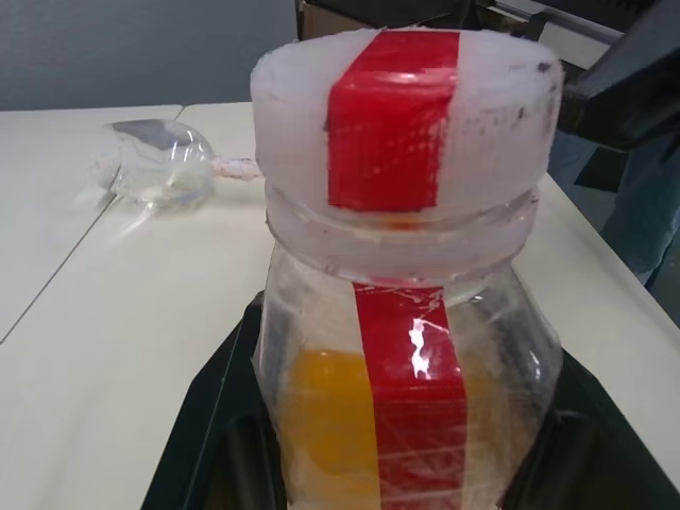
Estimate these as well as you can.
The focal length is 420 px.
The depth of the surface at x=95, y=187 is three hundred eighty-six millimetres.
The surface at x=14, y=333 lies at roughly two hundred fifty-three millimetres from the camera.
From the look of it, the surface at x=598, y=70 is seventy-one millimetres from the camera.
In camera coordinates, the surface at x=631, y=295 has a depth of two hundred sixty-one millimetres.
In this image, the depth of the surface at x=49, y=436 is roughly two hundred millimetres.
Between the surface at x=22, y=322 and the surface at x=595, y=89, the one that comes first in depth is the surface at x=595, y=89.
